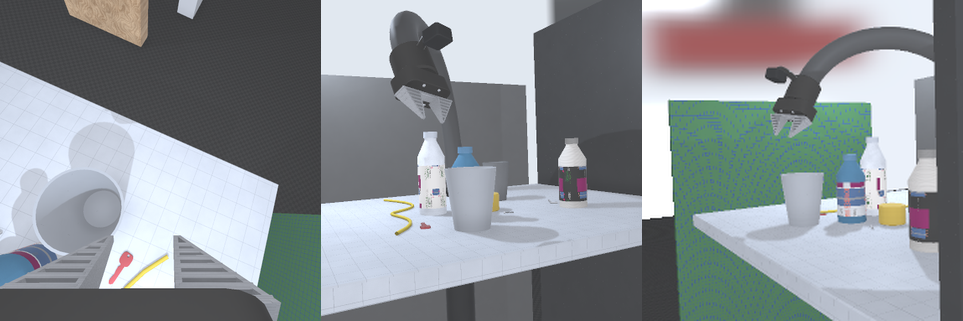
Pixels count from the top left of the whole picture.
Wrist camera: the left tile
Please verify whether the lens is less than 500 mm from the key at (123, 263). yes
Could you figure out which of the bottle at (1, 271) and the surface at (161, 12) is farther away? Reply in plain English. The farther one is the surface at (161, 12).
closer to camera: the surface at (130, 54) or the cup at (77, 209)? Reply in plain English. The cup at (77, 209), I think.
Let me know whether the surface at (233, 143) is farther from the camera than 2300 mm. no
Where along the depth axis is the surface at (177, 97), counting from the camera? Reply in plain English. Roughly 1154 mm from the viewpoint.
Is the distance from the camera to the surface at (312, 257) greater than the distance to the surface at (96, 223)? yes
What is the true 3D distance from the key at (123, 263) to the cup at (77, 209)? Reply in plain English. Straight line: 109 mm.
